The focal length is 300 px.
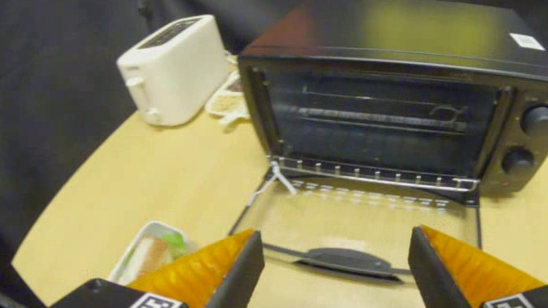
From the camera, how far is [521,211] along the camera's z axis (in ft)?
0.87

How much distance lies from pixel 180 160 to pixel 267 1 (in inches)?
20.26

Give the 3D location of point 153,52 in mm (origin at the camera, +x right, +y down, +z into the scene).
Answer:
(-209, -180, 441)

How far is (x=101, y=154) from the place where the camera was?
541mm

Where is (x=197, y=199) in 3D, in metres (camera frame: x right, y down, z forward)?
(-0.109, 0.075, 0.411)

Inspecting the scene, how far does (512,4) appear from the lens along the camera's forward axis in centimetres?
44.4

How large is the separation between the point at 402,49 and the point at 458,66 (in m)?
0.05

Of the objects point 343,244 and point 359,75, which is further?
point 343,244

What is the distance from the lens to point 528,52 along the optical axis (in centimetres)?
19.5

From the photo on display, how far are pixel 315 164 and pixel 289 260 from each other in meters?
0.14

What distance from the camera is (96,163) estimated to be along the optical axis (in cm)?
51.7

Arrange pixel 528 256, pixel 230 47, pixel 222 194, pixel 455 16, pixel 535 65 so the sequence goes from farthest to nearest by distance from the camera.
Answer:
pixel 230 47
pixel 222 194
pixel 455 16
pixel 528 256
pixel 535 65

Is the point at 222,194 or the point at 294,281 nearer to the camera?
the point at 294,281

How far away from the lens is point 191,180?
44.4 centimetres

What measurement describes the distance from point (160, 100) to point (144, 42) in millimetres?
136

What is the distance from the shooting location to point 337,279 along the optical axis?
281mm

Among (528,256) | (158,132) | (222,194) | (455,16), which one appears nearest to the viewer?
(528,256)

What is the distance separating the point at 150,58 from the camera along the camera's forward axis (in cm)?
43.2

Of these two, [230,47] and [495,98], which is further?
[230,47]

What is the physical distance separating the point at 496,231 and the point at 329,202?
20.8cm

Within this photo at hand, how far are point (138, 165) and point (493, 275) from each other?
1.729 ft

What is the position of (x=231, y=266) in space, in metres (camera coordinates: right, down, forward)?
(-0.020, 0.055, 0.118)

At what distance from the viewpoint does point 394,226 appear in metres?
0.31
